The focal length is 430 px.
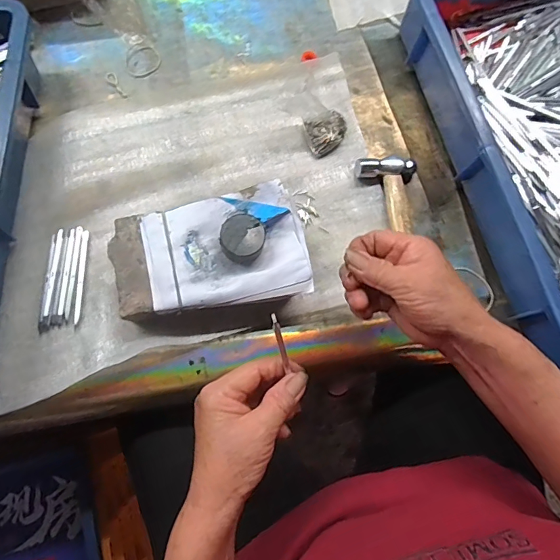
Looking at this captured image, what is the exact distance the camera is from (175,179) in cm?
41.8

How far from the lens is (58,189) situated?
39.1 cm

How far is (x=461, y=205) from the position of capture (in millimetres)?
453

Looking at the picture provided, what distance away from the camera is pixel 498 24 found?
19.66 inches

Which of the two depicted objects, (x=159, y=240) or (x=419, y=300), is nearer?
(x=419, y=300)

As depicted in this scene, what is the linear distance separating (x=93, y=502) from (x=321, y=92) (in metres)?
0.57

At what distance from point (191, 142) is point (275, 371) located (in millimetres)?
244

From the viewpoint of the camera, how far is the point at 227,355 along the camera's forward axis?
39.7cm

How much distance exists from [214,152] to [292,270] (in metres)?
0.15

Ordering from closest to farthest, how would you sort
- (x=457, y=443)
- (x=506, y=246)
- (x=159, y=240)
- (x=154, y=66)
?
(x=159, y=240) → (x=506, y=246) → (x=154, y=66) → (x=457, y=443)

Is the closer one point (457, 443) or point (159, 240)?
point (159, 240)

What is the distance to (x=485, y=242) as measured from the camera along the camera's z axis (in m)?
0.45

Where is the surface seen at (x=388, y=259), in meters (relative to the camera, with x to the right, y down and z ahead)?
(0.083, -0.017, 0.343)

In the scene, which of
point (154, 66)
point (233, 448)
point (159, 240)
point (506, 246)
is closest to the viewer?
point (233, 448)

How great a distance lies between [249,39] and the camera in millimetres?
475

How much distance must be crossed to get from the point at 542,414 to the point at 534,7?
453 millimetres

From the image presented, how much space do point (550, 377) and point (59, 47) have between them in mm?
546

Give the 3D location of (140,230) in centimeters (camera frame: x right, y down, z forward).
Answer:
(-12.3, -4.4, 36.9)

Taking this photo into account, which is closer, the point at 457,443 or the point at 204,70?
the point at 204,70

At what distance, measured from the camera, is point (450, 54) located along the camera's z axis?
15.91 inches

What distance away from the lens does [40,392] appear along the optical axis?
35.9 centimetres

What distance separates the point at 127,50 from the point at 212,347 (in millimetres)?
332

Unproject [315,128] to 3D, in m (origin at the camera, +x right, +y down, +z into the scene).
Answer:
(0.035, -0.157, 0.445)
